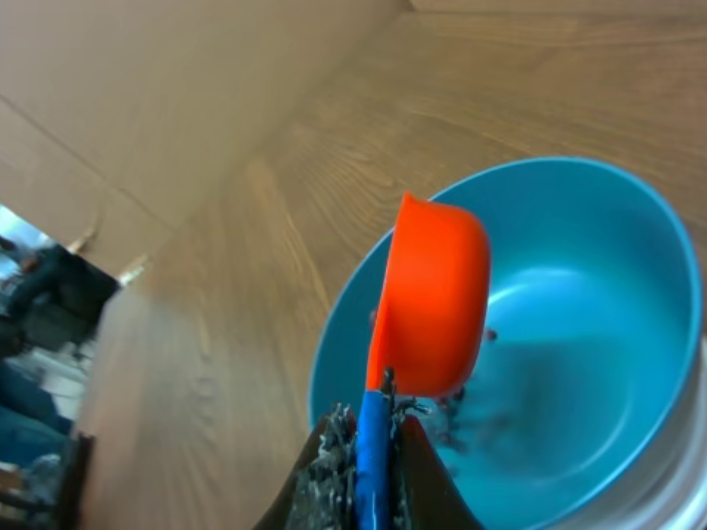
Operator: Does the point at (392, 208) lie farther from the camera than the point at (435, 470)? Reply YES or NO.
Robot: YES
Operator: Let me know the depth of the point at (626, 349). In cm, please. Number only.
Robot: 19.9
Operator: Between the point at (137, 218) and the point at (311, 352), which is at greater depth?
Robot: point at (137, 218)
